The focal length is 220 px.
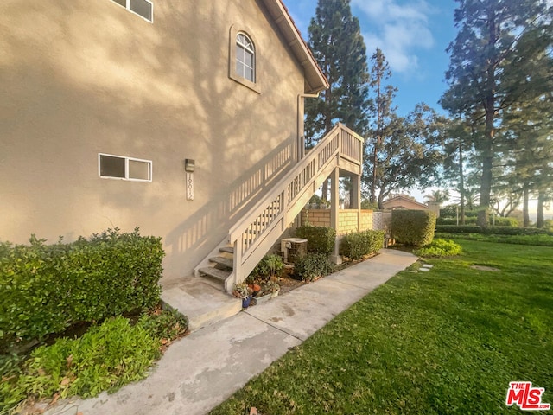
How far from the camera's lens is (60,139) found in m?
3.59

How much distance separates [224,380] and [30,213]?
3713 mm

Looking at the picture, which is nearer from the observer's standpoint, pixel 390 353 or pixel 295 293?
pixel 390 353

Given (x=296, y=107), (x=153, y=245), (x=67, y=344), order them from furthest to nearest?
1. (x=296, y=107)
2. (x=153, y=245)
3. (x=67, y=344)

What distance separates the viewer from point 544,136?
1479 cm

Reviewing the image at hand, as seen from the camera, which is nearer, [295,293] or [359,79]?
[295,293]

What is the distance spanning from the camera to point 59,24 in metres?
3.58

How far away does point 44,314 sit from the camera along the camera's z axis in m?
2.50

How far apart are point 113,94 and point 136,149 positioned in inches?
39.5

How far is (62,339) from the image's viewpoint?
2576 millimetres

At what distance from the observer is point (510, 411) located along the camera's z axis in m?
2.03

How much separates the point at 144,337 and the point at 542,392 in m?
4.30

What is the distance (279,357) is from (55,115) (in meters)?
4.90

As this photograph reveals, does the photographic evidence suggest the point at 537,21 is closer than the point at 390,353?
No

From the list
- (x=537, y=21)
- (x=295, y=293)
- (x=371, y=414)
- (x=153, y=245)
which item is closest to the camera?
(x=371, y=414)

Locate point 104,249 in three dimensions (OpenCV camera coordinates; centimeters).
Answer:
(-237, 58, 307)

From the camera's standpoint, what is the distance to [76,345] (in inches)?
95.1

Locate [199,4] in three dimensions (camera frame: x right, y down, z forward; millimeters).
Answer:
(-1820, -4769, 5270)

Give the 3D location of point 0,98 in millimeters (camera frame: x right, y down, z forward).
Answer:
(-3865, -1530, 3135)

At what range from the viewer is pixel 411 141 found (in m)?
20.5

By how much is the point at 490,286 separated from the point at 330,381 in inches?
207

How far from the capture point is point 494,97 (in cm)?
1576

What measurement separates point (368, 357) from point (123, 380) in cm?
272
